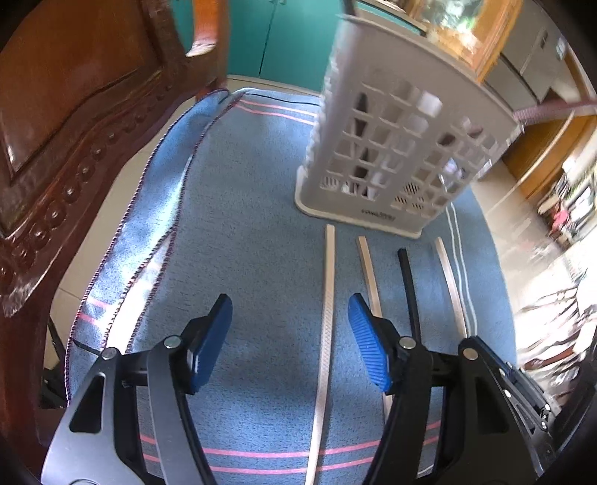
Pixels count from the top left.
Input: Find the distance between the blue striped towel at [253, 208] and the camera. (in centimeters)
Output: 17.9 centimeters or so.
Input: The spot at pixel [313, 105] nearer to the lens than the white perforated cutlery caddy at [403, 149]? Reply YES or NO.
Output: NO.
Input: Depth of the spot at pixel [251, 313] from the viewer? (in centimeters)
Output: The spot at pixel [251, 313] sits about 14.0 centimeters away.
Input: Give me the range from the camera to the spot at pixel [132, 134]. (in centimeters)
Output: The spot at pixel [132, 134] sits about 10.5 centimeters away.
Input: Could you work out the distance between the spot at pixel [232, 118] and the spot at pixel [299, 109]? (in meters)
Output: 0.091 meters
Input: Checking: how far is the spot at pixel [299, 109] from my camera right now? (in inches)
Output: The camera is 10.1 inches from the spot at pixel [299, 109].
